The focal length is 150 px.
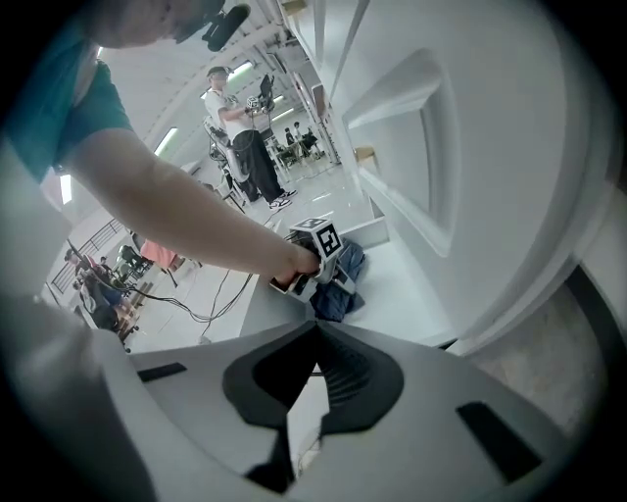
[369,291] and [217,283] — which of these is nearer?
[369,291]

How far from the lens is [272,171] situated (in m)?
1.47

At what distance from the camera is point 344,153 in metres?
1.43

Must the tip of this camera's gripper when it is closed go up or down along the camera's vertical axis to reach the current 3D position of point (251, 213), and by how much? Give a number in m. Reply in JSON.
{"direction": "up", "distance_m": 0.646}

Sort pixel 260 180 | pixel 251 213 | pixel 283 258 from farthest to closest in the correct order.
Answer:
pixel 251 213, pixel 260 180, pixel 283 258

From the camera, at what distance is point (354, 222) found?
82.6 centimetres

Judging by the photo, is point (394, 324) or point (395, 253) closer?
point (394, 324)

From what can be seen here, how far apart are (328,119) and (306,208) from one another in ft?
3.21

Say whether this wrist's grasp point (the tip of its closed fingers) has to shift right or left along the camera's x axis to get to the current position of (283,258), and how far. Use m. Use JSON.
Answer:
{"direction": "left", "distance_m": 0.053}

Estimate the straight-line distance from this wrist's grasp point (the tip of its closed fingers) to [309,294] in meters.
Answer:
0.19

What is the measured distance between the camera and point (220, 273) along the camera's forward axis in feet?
3.56

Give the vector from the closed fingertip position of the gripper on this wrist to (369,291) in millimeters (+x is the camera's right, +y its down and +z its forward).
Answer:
(146, 53, 270)

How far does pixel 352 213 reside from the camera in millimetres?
907

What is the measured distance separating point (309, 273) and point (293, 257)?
44 millimetres

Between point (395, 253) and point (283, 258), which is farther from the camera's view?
point (395, 253)

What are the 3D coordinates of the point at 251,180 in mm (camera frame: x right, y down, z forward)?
(-1292, -1386, 2590)

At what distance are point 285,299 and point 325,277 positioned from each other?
0.13 meters

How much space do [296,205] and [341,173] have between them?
77.2 centimetres

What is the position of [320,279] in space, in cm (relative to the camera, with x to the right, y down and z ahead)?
(0.6, 5.5, 28.6)

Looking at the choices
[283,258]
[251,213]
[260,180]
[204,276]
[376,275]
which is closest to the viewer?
[283,258]

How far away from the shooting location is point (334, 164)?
2.30 metres

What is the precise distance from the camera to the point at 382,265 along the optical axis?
16.19 inches

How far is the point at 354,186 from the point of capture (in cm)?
122.0

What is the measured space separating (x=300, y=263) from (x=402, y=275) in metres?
0.28

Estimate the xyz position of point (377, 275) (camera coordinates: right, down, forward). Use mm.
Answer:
(168, 65, 397)

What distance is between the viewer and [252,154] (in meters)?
1.25

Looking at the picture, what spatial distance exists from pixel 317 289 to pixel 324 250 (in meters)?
0.11
